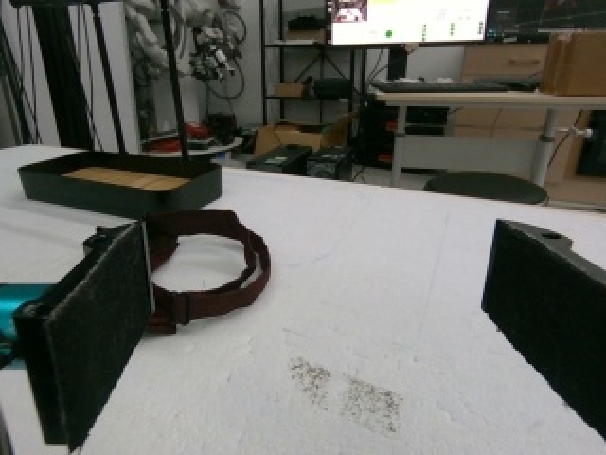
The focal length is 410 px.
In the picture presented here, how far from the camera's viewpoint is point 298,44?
275.5cm

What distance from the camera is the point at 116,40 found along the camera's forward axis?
2.312m

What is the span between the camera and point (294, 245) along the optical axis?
317 millimetres

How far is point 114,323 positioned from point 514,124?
244.4 centimetres

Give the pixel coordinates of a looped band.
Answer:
(207, 258)

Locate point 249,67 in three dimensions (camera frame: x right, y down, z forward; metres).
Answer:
(-0.446, -1.309, 3.328)

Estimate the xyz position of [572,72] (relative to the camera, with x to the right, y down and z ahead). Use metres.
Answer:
(0.815, -0.469, 1.299)

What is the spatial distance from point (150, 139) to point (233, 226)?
9.265 feet

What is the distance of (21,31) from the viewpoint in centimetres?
153.4

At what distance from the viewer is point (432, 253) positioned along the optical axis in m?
0.311

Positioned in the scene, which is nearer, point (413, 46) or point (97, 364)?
point (97, 364)

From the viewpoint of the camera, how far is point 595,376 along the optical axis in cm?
7.1

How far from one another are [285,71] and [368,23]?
192.7 cm

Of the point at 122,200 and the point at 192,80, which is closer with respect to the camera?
the point at 122,200

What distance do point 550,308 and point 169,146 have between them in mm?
2887

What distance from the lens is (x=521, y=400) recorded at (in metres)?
0.184

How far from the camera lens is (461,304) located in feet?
0.821

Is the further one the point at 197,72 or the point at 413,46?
the point at 197,72
